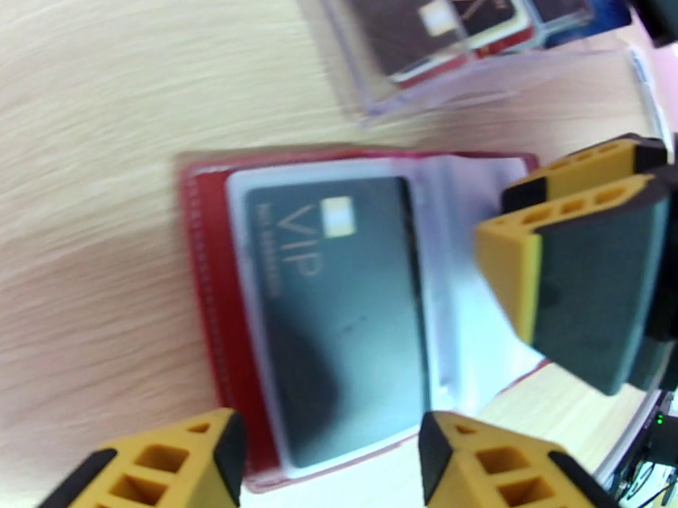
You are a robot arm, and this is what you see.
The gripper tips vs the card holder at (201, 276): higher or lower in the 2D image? lower
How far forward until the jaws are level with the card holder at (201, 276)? approx. 2.8 centimeters
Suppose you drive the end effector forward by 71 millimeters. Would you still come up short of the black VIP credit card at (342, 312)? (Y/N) N
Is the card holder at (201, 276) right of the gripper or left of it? left
